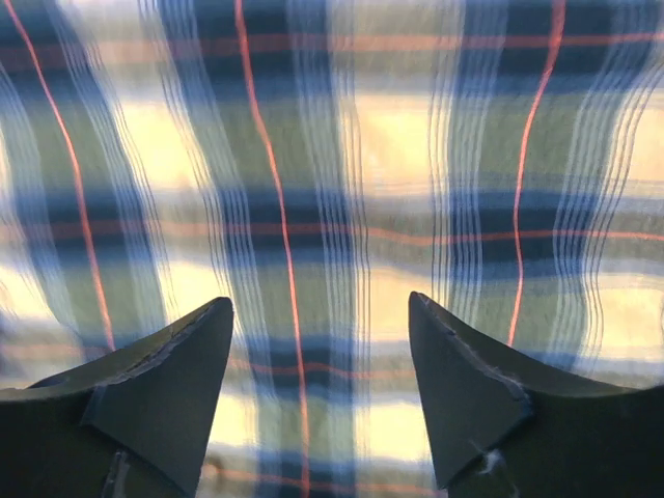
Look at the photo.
For this image, determine the depth of point column 502, row 352.
A) 7.4 in
B) 0.8 in
C) 3.6 in
D) 1.7 in
Answer: C
depth of point column 43, row 441
A) 4.5 in
B) 3.1 in
C) 2.1 in
D) 1.4 in
Answer: C
At what distance from the camera does point column 86, row 64 appear?
A) 8.9 in
B) 5.1 in
Answer: A
How far would I have to move to get from point column 86, row 64 to point column 127, row 53 in a straight line?
A) 3.5 in
B) 1.0 in
C) 6.5 in
D) 1.9 in
Answer: B
What is the distance between the camera and point column 201, row 315?
A) 4.7 in
B) 2.9 in
Answer: A
How far from the camera would you say point column 173, row 344 is?
A) 3.8 in
B) 22.2 in
C) 6.9 in
D) 12.4 in
Answer: A
What is the true 3D distance from point column 43, row 441 to point column 502, row 352?
A) 6.6 in
B) 3.3 in
C) 1.7 in
D) 13.1 in
Answer: B
How far back from the lens is point column 127, row 53?
A) 5.6 in
B) 2.3 in
C) 8.7 in
D) 3.6 in
Answer: C
